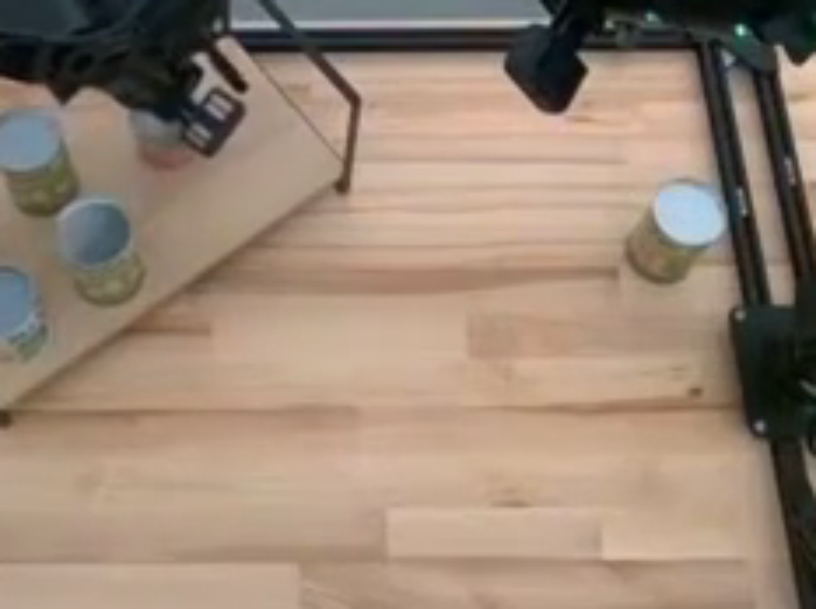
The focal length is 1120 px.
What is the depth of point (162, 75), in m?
0.933
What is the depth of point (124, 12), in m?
0.827
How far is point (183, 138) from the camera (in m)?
0.956
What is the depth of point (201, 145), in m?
0.949
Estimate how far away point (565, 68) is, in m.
0.664
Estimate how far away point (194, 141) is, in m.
0.951
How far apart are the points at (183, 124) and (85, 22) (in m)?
0.180
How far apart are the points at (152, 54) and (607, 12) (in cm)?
38.5
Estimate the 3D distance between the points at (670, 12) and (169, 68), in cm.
44.8
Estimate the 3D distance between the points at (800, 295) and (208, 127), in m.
0.517
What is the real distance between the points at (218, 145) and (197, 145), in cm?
1.8
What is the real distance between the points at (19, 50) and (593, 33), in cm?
38.5
